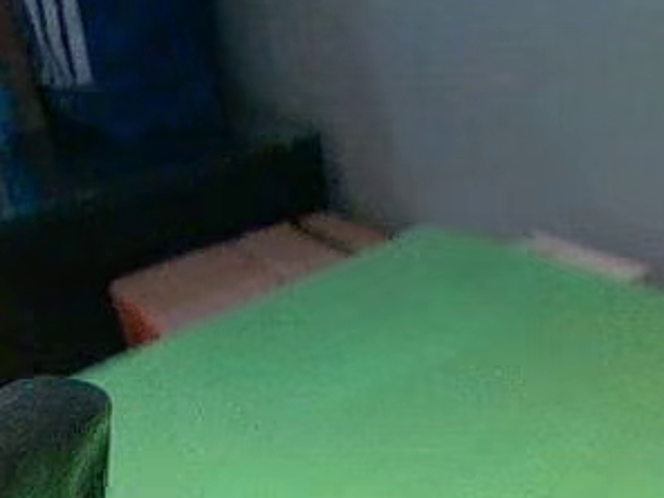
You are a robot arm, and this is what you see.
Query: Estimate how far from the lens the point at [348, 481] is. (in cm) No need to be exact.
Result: 51cm.
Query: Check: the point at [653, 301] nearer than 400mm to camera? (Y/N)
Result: N.
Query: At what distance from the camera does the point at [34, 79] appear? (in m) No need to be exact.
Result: 1.24m.
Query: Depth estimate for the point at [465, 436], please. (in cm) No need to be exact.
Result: 54cm.
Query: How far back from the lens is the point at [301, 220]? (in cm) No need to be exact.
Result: 111cm.
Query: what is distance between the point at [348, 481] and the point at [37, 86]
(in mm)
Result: 909mm.
